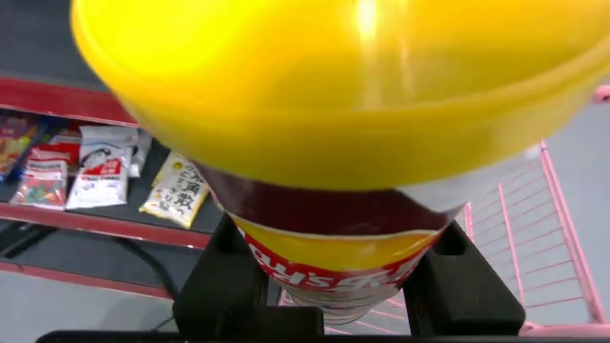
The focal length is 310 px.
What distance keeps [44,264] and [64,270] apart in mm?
76

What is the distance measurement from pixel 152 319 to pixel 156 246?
0.24m

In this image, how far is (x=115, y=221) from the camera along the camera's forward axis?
2.392 feet

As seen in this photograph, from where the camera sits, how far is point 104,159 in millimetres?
767

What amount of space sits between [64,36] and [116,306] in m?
0.95

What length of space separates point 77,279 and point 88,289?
51 mm

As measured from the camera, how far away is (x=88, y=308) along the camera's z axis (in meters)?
1.06

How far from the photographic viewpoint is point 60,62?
1.326 feet

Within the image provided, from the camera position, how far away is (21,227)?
3.544 feet

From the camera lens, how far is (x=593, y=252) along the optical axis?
1318 mm

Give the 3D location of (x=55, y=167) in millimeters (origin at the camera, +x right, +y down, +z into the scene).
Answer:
(-603, -12, 754)

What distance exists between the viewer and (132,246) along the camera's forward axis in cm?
109.5

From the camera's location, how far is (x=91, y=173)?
0.75m

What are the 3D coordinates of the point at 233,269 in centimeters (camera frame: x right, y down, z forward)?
(-1.8, 2.5, 8.1)

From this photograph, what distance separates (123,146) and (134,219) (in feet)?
0.65

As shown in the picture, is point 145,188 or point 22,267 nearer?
point 145,188

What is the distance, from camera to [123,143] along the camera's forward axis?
0.80 meters

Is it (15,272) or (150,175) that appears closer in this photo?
(150,175)

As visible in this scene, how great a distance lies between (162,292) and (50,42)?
845 millimetres

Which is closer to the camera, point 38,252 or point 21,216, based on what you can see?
point 21,216

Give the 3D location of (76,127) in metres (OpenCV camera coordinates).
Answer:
(-0.630, -0.125, 0.861)
